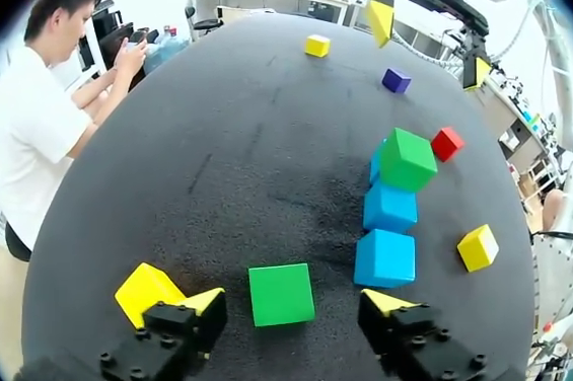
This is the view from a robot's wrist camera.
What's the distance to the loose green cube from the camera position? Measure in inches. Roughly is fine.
Around 4 inches
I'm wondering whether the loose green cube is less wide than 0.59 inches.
No
